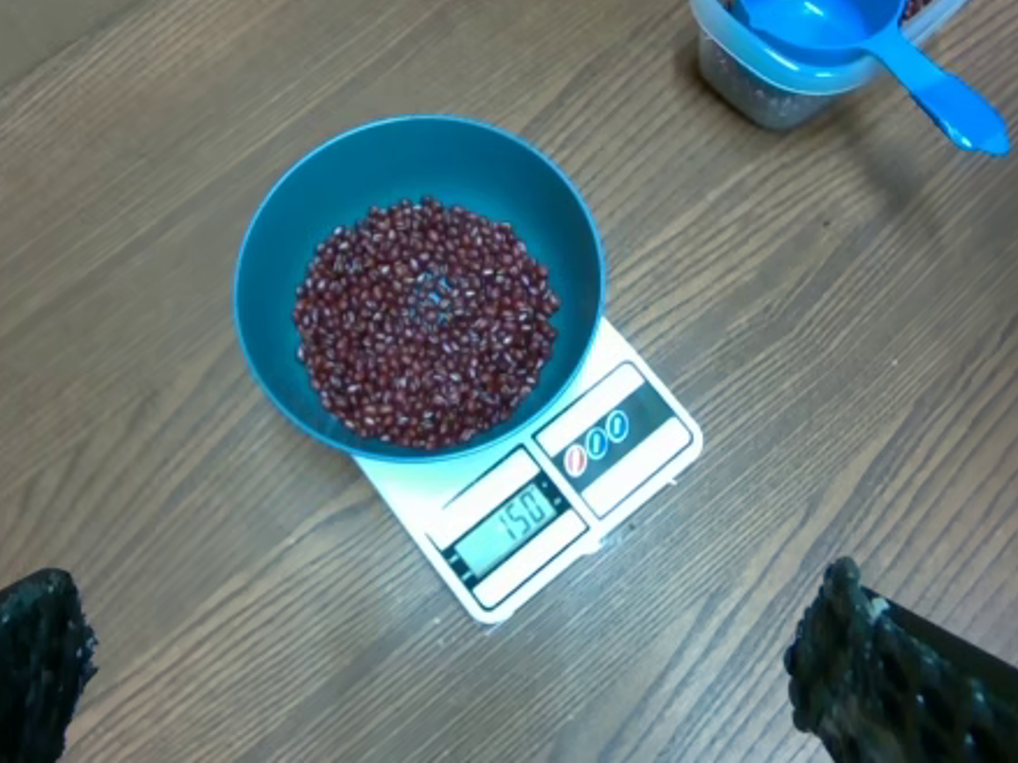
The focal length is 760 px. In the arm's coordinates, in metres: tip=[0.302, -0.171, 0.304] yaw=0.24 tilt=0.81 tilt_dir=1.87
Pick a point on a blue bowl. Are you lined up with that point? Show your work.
Blue bowl: pixel (448, 158)
Going straight down, the gripper lands at: (484, 619)
Offset right in the picture ≈ -0.017 m
Offset up in the picture ≈ 0.220 m
Picture right, in the arm's axes = (cos(yaw), sin(yaw)) = (cos(0.24), sin(0.24)) = (0.971, 0.238)
Picture up, in the arm's axes = (-sin(yaw), cos(yaw)) = (-0.238, 0.971)
Move = offset right × picture right + offset up × picture up = -0.017 × (0.971, 0.238) + 0.220 × (-0.238, 0.971) = (-0.069, 0.210) m
Target = tip + move = (0.302, -0.171) + (-0.069, 0.210) = (0.233, 0.039) m
Distance to move = √((-0.069)² + 0.210²) = 0.221 m
Lined up (within 0.02 m)? 0.221 ≥ 0.02, so no
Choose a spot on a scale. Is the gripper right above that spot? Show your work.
Scale: pixel (511, 509)
Going straight down, the gripper lands at: (484, 619)
Offset right in the picture ≈ 0.013 m
Offset up in the picture ≈ 0.053 m
Picture right, in the arm's axes = (cos(yaw), sin(yaw)) = (cos(0.24), sin(0.24)) = (0.971, 0.238)
Picture up, in the arm's axes = (-sin(yaw), cos(yaw)) = (-0.238, 0.971)
Move = offset right × picture right + offset up × picture up = 0.013 × (0.971, 0.238) + 0.053 × (-0.238, 0.971) = (0.000, 0.055) m
Target = tip + move = (0.302, -0.171) + (0.000, 0.055) = (0.302, -0.116) m
Distance to move = √(0.000² + 0.055²) = 0.055 m
Lined up (within 0.02 m)? 0.055 ≥ 0.02, so no
